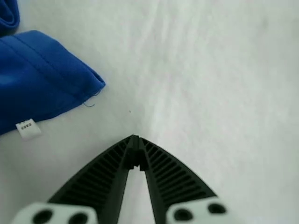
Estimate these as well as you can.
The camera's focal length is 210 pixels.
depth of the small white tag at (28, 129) 5 in
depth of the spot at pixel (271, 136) 5 in
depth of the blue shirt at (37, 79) 4 in
